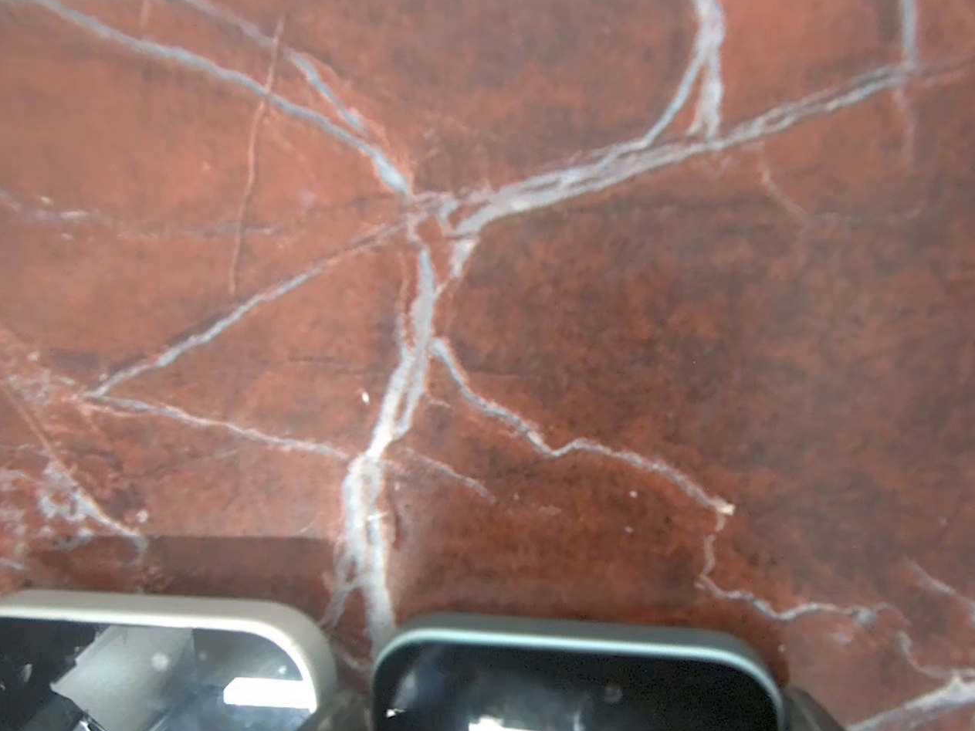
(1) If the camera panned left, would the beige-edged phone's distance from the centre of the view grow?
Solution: no
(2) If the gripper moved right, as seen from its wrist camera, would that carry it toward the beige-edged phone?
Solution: no
